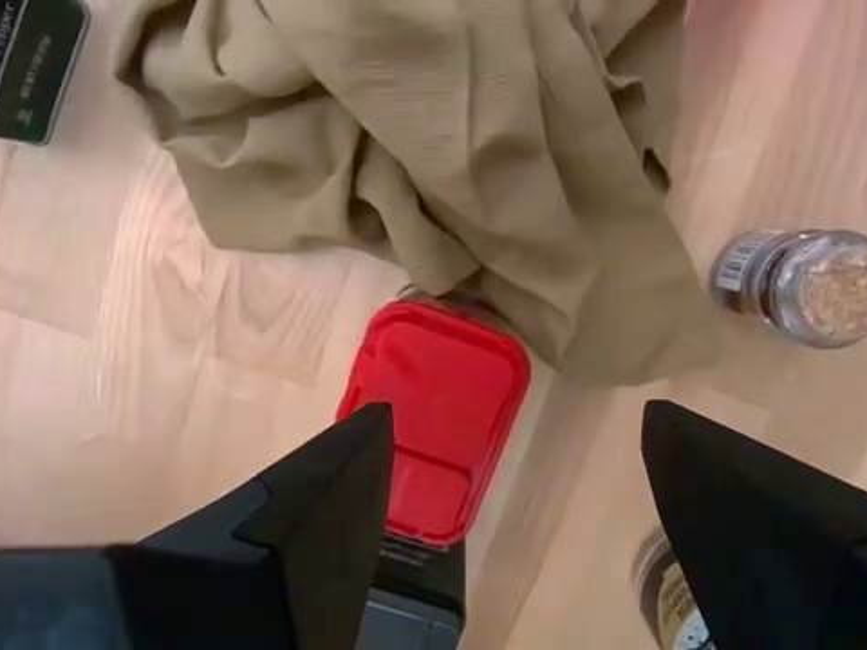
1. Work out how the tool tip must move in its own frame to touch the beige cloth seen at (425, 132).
0.018 m to the left; 0.052 m up; 0.060 m forward
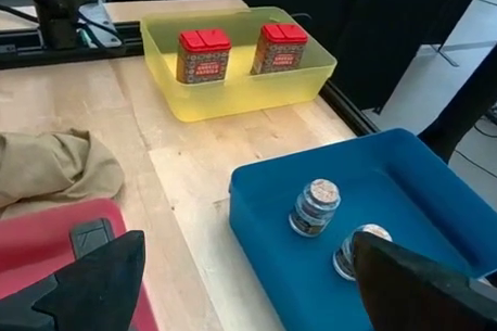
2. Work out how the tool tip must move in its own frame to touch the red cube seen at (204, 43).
0.023 m to the left; 0.066 m up; 0.402 m forward
